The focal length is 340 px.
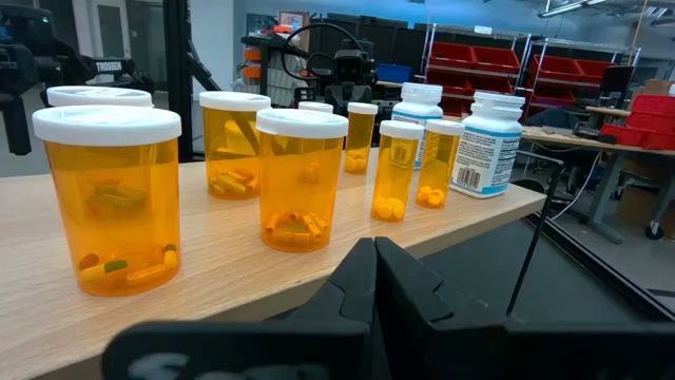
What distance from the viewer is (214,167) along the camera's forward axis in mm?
227

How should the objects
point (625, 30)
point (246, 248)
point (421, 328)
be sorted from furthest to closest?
1. point (625, 30)
2. point (246, 248)
3. point (421, 328)

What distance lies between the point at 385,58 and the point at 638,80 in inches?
126.24

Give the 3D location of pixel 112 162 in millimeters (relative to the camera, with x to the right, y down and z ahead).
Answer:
(-75, -10, 112)

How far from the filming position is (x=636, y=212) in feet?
10.168

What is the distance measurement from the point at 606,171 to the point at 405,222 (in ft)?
11.701

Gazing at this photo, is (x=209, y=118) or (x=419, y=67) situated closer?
(x=209, y=118)

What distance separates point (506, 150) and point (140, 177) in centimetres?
25.9

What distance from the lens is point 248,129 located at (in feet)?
0.704

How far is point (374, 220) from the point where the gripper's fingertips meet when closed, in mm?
112

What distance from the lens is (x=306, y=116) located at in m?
0.163

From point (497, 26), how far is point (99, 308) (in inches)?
208.21

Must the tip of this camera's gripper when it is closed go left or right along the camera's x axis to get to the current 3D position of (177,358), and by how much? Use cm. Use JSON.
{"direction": "left", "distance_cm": 2.8}

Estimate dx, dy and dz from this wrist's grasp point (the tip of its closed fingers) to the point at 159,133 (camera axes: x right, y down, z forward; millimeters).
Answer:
(-73, -39, 9)

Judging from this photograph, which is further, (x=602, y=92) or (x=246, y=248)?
(x=602, y=92)

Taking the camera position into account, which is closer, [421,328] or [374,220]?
[421,328]

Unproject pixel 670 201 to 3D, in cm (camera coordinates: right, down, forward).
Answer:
(278.0, 8.3, 283.0)

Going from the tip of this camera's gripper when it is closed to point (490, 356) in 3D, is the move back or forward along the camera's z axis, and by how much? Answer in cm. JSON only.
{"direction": "back", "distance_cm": 7.2}

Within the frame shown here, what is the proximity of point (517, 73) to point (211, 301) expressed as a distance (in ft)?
15.894

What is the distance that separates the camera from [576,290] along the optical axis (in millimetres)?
431

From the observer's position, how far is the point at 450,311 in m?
0.060

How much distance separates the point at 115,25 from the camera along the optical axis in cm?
398.5

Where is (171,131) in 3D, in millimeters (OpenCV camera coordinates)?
(-61, -22, 123)

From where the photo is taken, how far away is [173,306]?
0.126m

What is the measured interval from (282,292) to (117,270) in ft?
0.205

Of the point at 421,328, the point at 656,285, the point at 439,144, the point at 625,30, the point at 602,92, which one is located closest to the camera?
the point at 421,328

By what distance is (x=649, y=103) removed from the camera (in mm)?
2406
